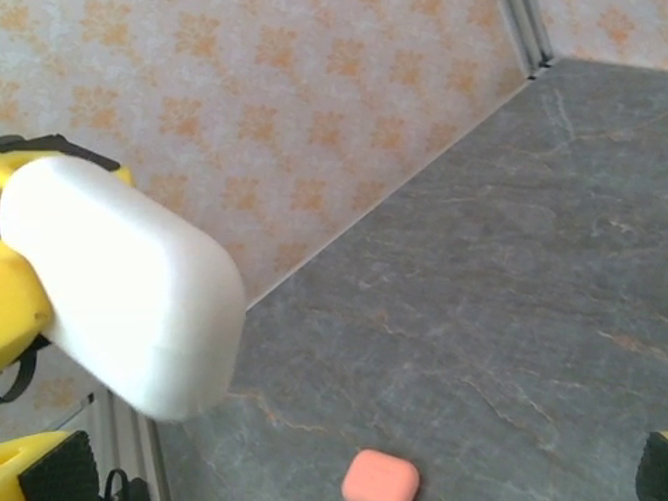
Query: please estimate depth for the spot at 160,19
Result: 624 millimetres.
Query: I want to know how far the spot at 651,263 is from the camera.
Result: 440 millimetres.
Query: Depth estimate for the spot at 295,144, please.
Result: 741 millimetres.
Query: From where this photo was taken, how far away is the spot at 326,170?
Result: 772 millimetres.
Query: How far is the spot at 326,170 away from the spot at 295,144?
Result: 59 millimetres.
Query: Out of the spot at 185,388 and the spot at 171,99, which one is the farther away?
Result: The spot at 171,99.
